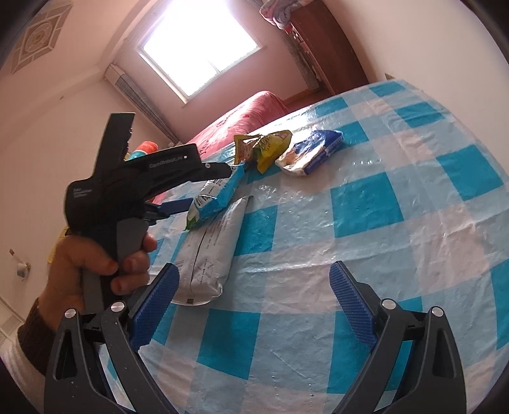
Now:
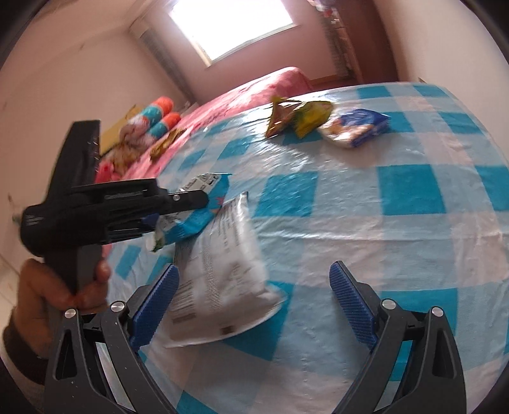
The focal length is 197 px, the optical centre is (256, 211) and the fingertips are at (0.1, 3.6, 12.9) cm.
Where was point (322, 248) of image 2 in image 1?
[281, 279]
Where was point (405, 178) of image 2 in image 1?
[359, 193]
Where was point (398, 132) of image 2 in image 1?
[352, 145]
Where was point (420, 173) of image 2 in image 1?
[374, 184]
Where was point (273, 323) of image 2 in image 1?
[246, 347]
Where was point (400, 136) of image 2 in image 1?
[354, 149]
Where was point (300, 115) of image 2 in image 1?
[258, 151]
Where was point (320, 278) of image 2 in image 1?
[281, 306]
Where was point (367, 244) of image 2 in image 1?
[321, 269]
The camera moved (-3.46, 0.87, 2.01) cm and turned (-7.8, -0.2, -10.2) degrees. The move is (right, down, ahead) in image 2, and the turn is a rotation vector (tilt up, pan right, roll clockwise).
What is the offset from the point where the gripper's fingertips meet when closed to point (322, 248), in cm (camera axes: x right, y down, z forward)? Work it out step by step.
Same point in image 1: (281, 279)
Lens distortion: small
With the camera's turn undone = (281, 279) rotated by (7.8, 0.2, 10.2) degrees = (271, 254)
Disparity in x = 271 - 322 = -51 px
Pixels from centre = 271 - 256 = 15 px
Depth = (focal length * move right - pixels from centre * move ahead) / disparity = (197 * (-3.46) - 15 * 2.01) / (-51) = (-681.62 - 30.15) / (-51) = -711.77 / (-51) = 14.0 cm
Right of the camera ~ 5.0 cm
Down from the camera ~ 2.8 cm
Offset = (right, down, depth) - fingertips = (5.0, 2.8, 14.0) - (0.1, 3.6, 12.9) = (4.9, -0.8, 1.1) cm
Between the fingers? maybe
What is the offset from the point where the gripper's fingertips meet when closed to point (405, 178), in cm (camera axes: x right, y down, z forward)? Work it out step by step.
Same point in image 1: (359, 193)
Lens distortion: too large to triangulate
Depth ~ 12.9 cm
Right of the camera ~ 12.7 cm
Down from the camera ~ -2.8 cm
Offset = (right, down, depth) - fingertips = (12.7, -2.8, 12.9) - (0.1, 3.6, 12.9) = (12.6, -6.4, 0.0) cm
Between the fingers? no
